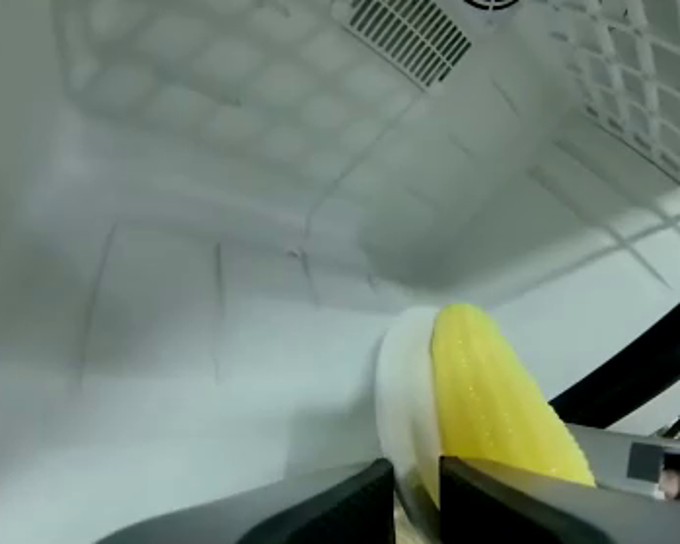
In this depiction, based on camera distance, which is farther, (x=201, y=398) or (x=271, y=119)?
(x=271, y=119)

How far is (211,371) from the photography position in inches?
5.17

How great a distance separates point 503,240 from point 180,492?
310 mm

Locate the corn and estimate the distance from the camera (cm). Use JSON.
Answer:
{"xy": [499, 404], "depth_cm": 9.9}

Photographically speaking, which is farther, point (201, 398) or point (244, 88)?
point (244, 88)

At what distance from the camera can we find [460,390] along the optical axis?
0.355 feet

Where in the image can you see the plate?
(400, 388)

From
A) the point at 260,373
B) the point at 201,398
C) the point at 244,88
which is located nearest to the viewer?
the point at 201,398

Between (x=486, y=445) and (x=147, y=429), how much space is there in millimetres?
133

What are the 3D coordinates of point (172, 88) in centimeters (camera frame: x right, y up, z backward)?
(-10.3, 11.0, -16.3)

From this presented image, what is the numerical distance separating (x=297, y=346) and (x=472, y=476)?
12.0 centimetres

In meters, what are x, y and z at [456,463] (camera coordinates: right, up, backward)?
(0.037, -0.064, -0.079)

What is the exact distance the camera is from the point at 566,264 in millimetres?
212

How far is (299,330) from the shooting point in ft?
0.582

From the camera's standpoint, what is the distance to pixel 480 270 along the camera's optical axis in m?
0.285

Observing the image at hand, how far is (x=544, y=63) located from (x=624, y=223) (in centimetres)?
15.8

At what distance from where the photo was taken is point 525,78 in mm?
207

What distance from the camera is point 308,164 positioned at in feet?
0.743

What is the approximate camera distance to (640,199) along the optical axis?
0.543 ft
